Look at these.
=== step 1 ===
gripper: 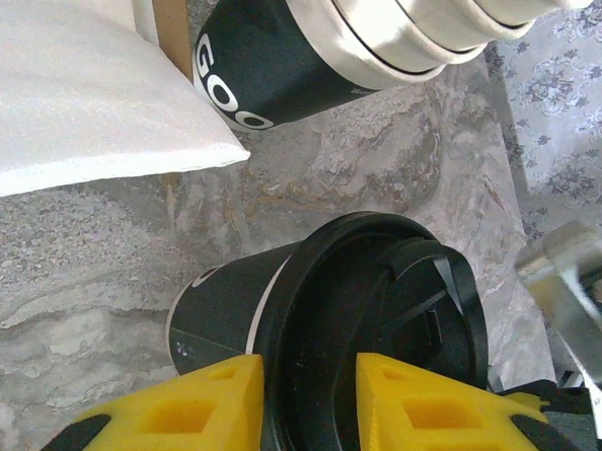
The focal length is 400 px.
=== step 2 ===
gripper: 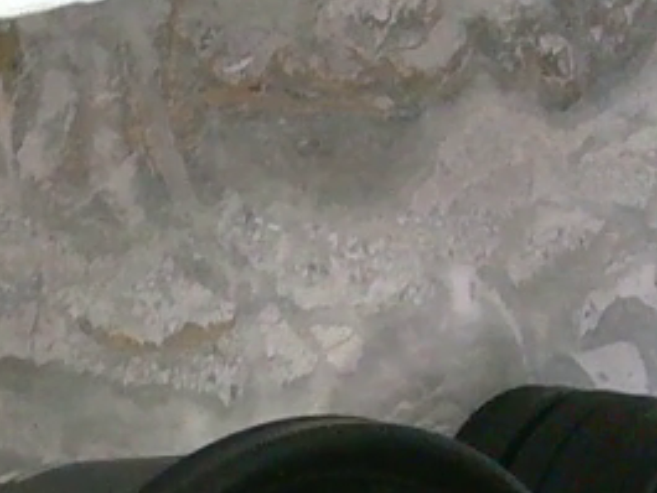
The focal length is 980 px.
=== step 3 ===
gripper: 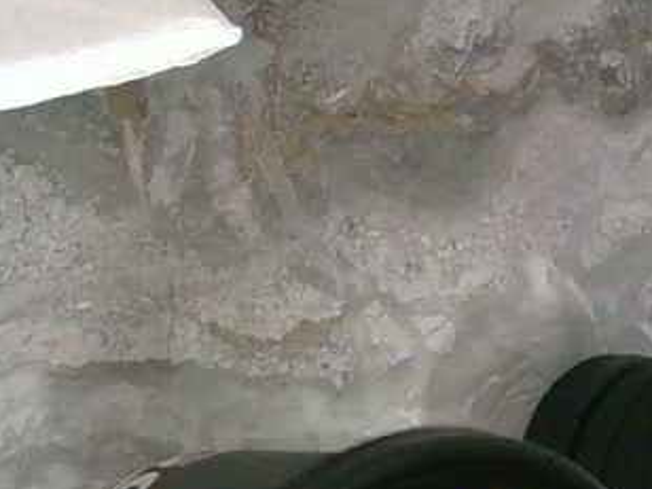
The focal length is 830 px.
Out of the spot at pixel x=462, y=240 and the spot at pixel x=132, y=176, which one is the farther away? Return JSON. {"answer": "spot at pixel x=462, y=240"}
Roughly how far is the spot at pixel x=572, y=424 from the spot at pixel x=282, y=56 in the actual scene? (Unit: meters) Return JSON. {"answer_m": 0.139}
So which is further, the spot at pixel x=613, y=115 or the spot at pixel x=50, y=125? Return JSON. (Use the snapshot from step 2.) {"answer": "spot at pixel x=613, y=115"}
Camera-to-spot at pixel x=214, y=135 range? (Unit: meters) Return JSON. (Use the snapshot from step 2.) {"answer_m": 0.237}
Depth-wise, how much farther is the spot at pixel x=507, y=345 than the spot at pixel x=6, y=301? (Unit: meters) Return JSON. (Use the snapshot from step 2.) {"answer_m": 0.091}
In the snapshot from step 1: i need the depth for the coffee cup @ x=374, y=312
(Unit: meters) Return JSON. {"answer_m": 0.099}
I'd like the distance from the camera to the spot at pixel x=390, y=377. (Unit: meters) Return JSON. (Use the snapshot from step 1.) {"answer_m": 0.078}
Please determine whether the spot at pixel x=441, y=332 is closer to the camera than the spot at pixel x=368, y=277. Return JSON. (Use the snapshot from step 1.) {"answer": false}
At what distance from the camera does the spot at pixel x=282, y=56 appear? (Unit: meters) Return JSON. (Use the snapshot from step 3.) {"answer_m": 0.236}
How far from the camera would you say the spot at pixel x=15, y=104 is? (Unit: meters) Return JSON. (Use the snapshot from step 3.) {"answer_m": 0.115}
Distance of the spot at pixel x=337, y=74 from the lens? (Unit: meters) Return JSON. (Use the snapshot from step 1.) {"answer_m": 0.147}
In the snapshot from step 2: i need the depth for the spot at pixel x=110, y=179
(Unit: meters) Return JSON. {"answer_m": 0.218}
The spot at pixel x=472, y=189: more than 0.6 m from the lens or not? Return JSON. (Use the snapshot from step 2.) {"answer": false}
